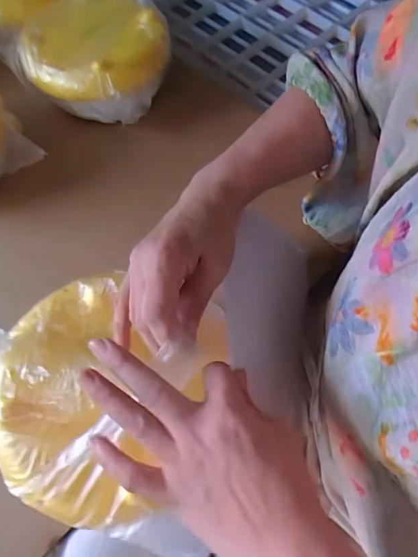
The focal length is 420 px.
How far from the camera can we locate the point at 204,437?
243 millimetres

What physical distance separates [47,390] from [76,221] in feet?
0.868

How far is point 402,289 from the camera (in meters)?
0.243

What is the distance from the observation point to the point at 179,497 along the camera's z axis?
0.811ft

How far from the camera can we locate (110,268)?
21.01 inches

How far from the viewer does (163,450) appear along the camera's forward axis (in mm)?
252

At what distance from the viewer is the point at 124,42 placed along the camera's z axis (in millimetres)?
501

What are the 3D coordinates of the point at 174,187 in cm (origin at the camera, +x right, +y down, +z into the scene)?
(-4.3, -11.4, 52.3)

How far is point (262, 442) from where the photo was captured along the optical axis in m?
0.241

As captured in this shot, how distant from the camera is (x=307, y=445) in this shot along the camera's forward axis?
0.418 m

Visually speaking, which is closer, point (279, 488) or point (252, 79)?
point (279, 488)

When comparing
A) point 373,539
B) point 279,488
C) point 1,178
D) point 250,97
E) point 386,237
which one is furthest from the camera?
point 250,97

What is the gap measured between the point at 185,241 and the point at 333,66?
0.677ft

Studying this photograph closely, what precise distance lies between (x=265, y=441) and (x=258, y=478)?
2.1 cm

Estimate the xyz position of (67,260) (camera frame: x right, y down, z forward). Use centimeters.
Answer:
(-17.6, -2.3, 52.8)

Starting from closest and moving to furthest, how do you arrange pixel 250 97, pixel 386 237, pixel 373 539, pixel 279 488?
pixel 279 488 → pixel 386 237 → pixel 373 539 → pixel 250 97

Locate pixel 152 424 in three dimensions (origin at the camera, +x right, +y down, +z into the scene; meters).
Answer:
(-0.033, 0.086, 0.256)

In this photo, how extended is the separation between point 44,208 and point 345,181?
13.78 inches

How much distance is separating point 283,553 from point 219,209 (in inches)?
8.28

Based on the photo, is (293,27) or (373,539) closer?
(373,539)

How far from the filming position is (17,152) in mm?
480

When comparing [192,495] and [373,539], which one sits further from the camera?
[373,539]

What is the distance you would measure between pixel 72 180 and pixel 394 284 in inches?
15.61
